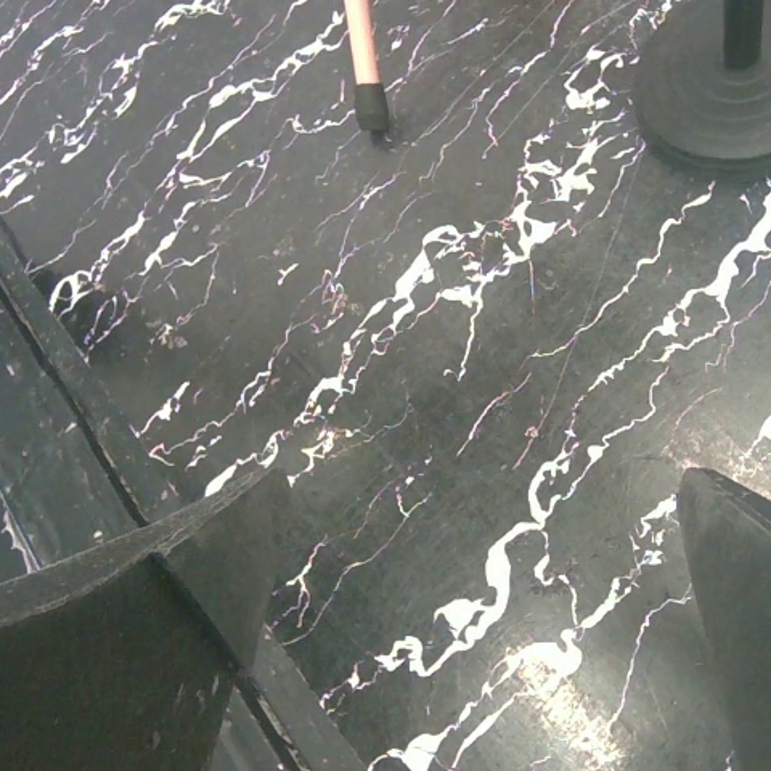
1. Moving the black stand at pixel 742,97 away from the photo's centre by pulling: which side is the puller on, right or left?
right
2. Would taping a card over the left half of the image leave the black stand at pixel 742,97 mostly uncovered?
yes
